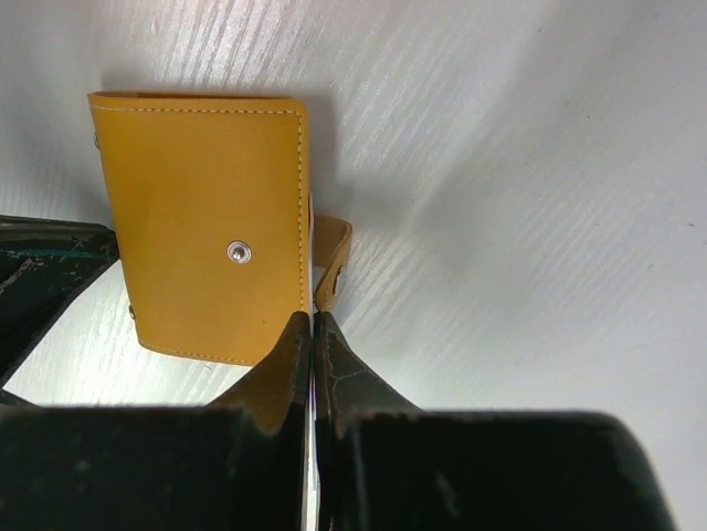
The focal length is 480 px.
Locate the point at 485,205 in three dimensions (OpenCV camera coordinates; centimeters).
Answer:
(4.5, -2.1, 16.9)

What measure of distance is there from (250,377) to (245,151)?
8.4 cm

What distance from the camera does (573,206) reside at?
0.543 feet

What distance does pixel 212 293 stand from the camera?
0.576 feet

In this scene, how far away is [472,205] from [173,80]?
112mm

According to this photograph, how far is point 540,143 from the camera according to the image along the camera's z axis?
0.517ft

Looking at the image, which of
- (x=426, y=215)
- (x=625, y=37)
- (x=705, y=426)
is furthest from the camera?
(x=705, y=426)

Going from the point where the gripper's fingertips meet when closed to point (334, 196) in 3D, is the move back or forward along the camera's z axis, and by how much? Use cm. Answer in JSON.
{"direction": "forward", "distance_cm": 2.4}

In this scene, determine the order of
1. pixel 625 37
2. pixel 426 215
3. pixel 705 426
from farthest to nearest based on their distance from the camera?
1. pixel 705 426
2. pixel 426 215
3. pixel 625 37

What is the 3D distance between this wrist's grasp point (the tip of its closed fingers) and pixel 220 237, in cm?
4.6

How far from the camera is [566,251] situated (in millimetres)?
173

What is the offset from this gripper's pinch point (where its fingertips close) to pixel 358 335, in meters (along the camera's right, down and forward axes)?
(0.015, 0.012, 0.051)

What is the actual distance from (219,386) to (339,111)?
0.139m

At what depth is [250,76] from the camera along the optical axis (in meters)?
0.157

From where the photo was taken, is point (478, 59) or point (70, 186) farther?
point (70, 186)

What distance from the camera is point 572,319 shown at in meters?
0.185

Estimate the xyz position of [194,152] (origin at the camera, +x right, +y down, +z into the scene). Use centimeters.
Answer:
(-5.2, -3.7, 15.2)

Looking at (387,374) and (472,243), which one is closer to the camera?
(472,243)

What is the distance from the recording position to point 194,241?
16.7cm

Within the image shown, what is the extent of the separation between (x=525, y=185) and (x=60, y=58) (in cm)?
16.7

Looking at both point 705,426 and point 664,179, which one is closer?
point 664,179

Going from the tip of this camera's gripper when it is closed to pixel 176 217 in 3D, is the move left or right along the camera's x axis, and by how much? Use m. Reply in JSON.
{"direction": "left", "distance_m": 0.049}

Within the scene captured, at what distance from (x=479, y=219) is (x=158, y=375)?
0.164 metres

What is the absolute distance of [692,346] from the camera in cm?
18.5

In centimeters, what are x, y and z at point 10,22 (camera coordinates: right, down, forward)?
(-12.0, -8.5, 15.7)

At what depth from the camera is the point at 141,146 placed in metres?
0.155

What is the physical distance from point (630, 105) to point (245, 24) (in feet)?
0.397
